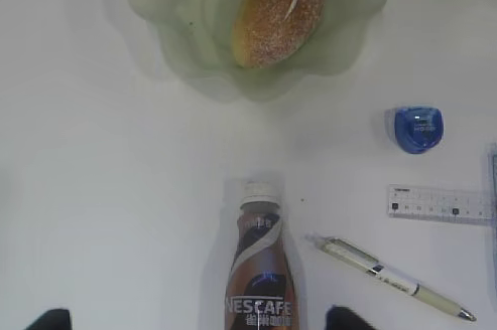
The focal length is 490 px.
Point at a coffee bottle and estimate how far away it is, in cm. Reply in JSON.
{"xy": [265, 288], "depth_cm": 37.4}
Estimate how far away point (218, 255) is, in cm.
43.5
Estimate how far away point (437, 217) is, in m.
0.436
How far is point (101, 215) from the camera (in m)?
0.443
